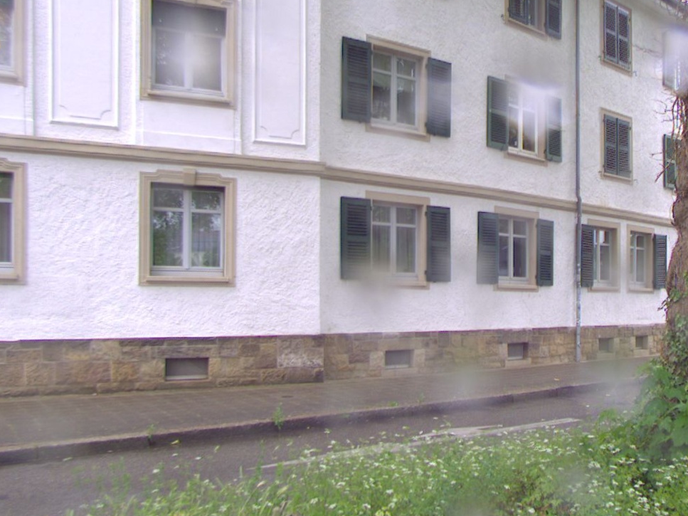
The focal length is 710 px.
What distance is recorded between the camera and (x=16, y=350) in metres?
11.6

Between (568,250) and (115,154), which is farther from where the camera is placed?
(568,250)

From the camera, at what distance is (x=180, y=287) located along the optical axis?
12.4 meters

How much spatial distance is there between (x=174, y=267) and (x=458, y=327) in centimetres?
583

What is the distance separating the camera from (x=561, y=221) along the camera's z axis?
16.8 m

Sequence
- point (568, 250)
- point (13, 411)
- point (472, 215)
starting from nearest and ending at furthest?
point (13, 411), point (472, 215), point (568, 250)

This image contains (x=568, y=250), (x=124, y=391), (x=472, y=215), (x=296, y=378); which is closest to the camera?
(x=124, y=391)

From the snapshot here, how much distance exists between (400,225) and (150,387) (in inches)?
230

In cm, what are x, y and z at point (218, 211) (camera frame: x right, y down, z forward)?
(-212, -78, 1284)

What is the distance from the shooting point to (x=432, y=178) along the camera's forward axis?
1449 cm

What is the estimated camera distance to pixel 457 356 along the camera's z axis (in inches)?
578

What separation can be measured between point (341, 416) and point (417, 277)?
5.20 metres

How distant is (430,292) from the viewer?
1446cm

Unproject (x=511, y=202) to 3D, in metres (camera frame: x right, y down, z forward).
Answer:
(3.83, -1.22, 15.81)

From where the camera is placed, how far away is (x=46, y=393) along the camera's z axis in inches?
461

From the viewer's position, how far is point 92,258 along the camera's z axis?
12.1m

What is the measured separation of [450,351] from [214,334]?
4.89 m

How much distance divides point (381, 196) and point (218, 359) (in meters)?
4.33

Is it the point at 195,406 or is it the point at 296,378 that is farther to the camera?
the point at 296,378

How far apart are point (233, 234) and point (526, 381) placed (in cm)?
582

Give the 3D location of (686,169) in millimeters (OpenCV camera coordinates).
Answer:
(2415, -615, 4744)

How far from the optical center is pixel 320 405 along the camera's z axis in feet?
33.8

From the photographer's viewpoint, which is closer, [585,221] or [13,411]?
[13,411]
